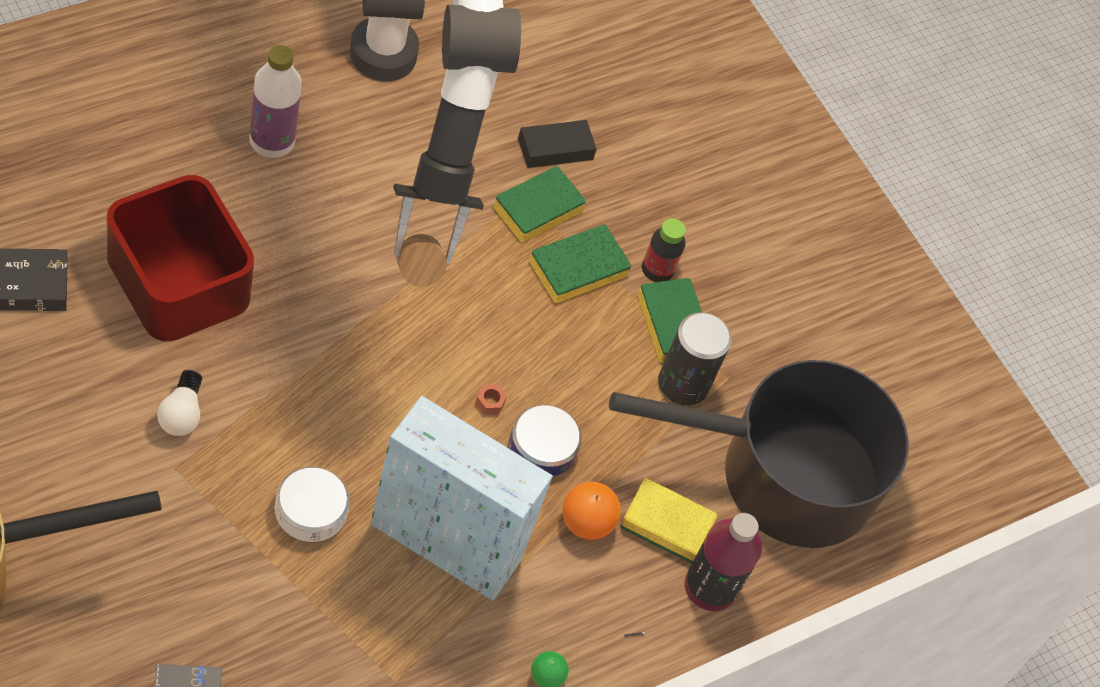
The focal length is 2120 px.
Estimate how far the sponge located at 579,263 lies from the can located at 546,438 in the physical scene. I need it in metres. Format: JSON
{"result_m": 0.3}
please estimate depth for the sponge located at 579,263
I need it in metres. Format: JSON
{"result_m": 2.7}
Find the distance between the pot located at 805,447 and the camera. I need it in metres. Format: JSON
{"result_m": 2.6}
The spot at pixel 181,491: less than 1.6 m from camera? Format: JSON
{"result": false}
